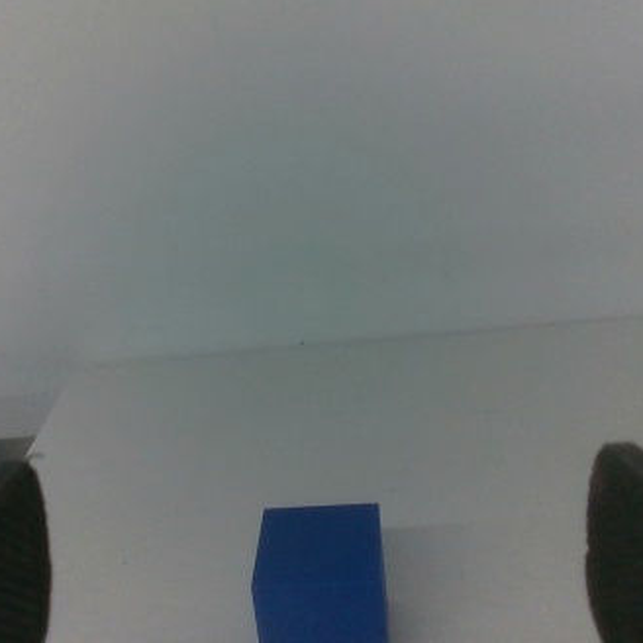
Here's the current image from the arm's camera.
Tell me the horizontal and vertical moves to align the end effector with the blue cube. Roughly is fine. Aiming the tool tip at the blue cube without moving forward requires 0 inches right and 6 inches down.
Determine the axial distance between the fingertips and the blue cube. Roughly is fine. For the fingertips to be even with the blue cube, the arm must advance 7 inches.
